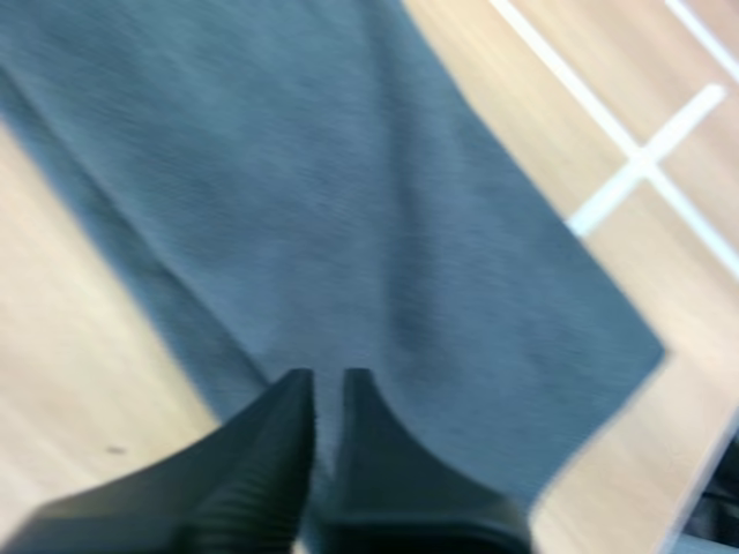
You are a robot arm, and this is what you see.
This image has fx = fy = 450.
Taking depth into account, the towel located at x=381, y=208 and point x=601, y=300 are 14.2 centimetres apart.
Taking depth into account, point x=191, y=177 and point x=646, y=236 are 28.4 centimetres apart.
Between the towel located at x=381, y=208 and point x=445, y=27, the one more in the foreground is the towel located at x=381, y=208.
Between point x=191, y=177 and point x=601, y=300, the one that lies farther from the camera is point x=601, y=300.
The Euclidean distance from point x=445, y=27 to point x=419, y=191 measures 12.7 centimetres.
